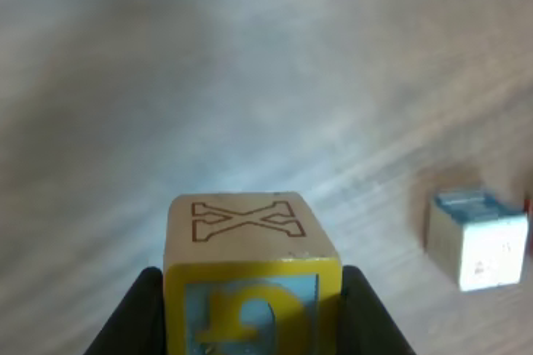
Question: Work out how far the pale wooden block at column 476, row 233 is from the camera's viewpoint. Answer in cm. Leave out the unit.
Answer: 19.2

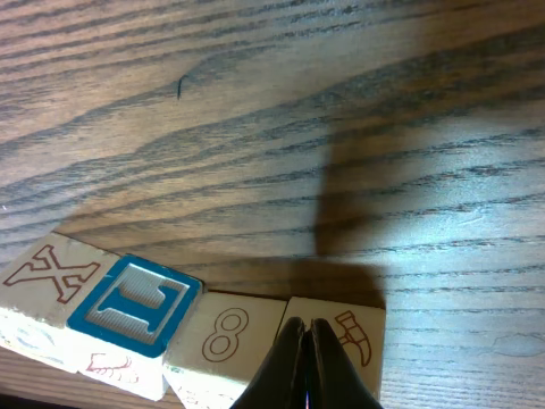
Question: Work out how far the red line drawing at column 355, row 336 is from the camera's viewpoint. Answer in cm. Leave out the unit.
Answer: 10.5

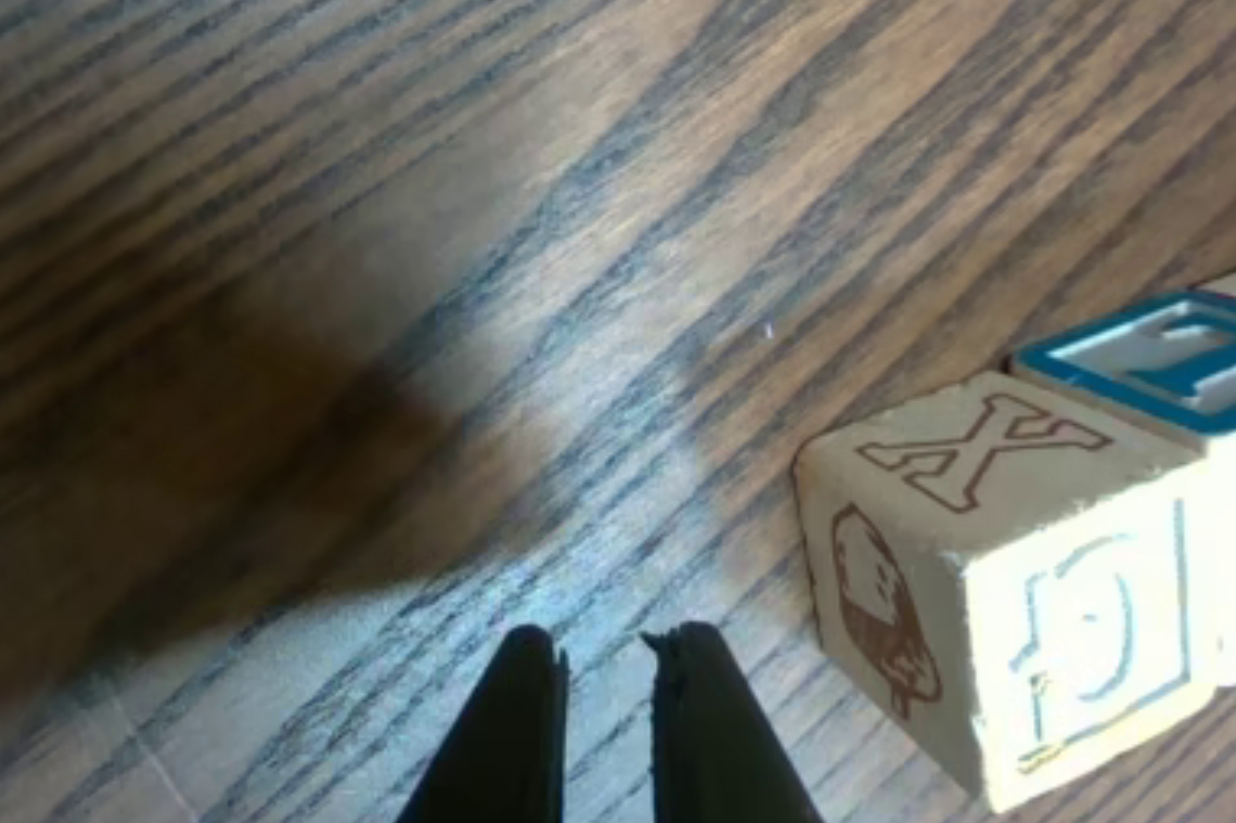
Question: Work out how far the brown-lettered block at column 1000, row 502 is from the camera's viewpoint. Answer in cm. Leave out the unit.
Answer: 10.1

